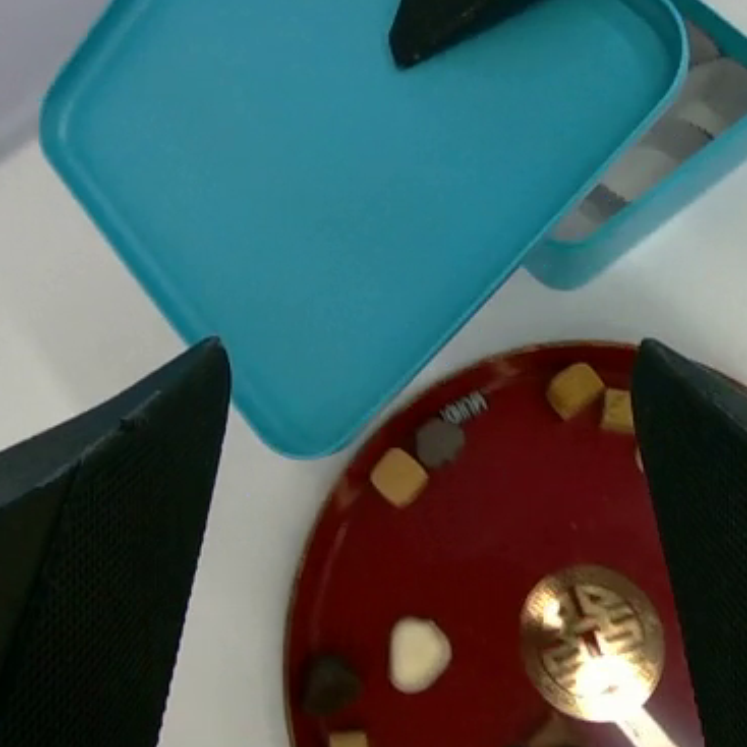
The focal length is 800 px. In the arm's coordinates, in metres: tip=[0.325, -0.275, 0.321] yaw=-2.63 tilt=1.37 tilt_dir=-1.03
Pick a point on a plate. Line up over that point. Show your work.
Plate: pixel (487, 570)
Going straight down, the gripper lands at: (507, 579)
Offset right in the image: about -0.010 m
Offset up in the image: about 0.005 m
Image right, in the arm's axes = (cos(yaw), sin(yaw)) = (cos(-2.63), sin(-2.63)) = (-0.872, -0.490)
Image up, in the arm's axes = (-sin(yaw), cos(yaw)) = (0.490, -0.872)
Move = offset right * image right + offset up * image up = -0.010 * (-0.872, -0.490) + 0.005 * (0.490, -0.872) = (0.011, 0.001) m
Target = tip + move = (0.325, -0.275) + (0.011, 0.001) = (0.336, -0.274) m
Distance to move = sqrt(0.011^2 + 0.001^2) = 0.011 m
Lined up already (within 0.02 m)? 0.011 < 0.02, so yes
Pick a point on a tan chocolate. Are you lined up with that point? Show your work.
Tan chocolate: pixel (397, 477)
Going straight down, the gripper lands at: (507, 579)
Offset right in the image: about -0.056 m
Offset up in the image: about 0.051 m
Image right, in the arm's axes = (cos(yaw), sin(yaw)) = (cos(-2.63), sin(-2.63)) = (-0.872, -0.490)
Image up, in the arm's axes = (-sin(yaw), cos(yaw)) = (0.490, -0.872)
Move = offset right * image right + offset up * image up = -0.056 * (-0.872, -0.490) + 0.051 * (0.490, -0.872) = (0.074, -0.017) m
Target = tip + move = (0.325, -0.275) + (0.074, -0.017) = (0.399, -0.292) m
Distance to move = sqrt(0.074^2 + (-0.017)^2) = 0.076 m
Lined up (within 0.02 m)? 0.076 >= 0.02, so no
